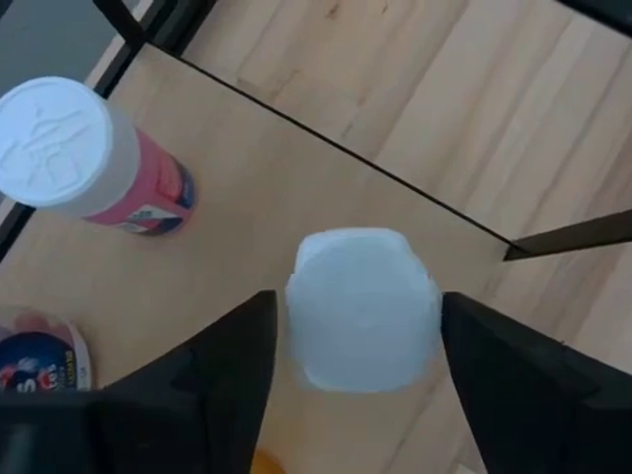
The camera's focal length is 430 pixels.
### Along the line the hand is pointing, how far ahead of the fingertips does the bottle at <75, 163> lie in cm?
2.0 cm

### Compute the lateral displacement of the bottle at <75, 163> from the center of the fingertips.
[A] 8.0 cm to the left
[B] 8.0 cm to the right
A

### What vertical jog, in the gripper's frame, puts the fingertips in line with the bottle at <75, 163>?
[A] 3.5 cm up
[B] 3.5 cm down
A

